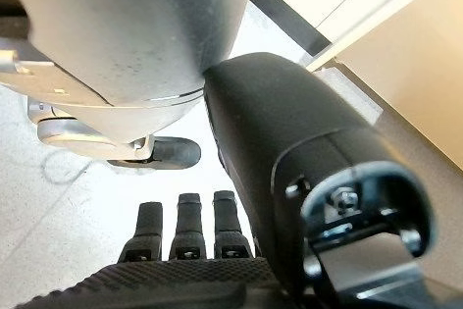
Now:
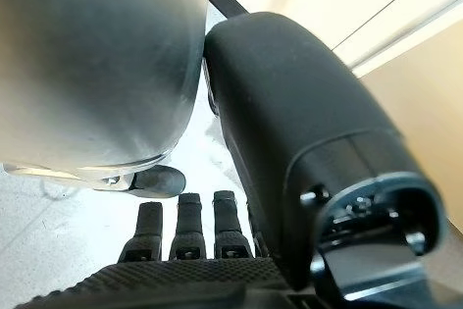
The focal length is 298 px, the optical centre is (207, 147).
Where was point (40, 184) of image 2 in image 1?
[62, 163]
